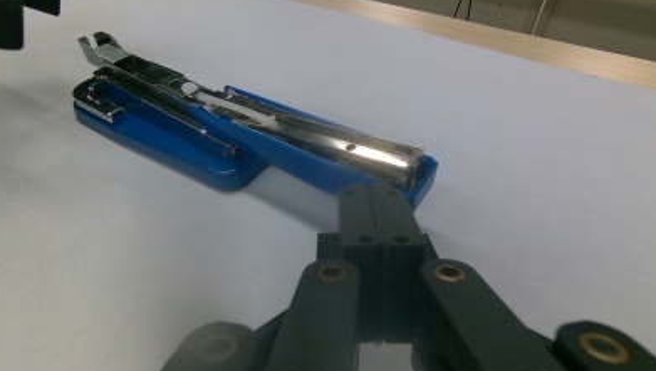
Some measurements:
(1) Estimate the extra distance from the camera to the spot at (x=282, y=88) compared with the spot at (x=200, y=197). Answer in cm.
Solution: About 7.1 cm.
(2) Find the depth of the spot at (x=551, y=220). Answer in cm.
Solution: About 16.1 cm.
(3) Pick the farther one: the spot at (x=32, y=232) or the spot at (x=116, y=311).
Solution: The spot at (x=32, y=232).
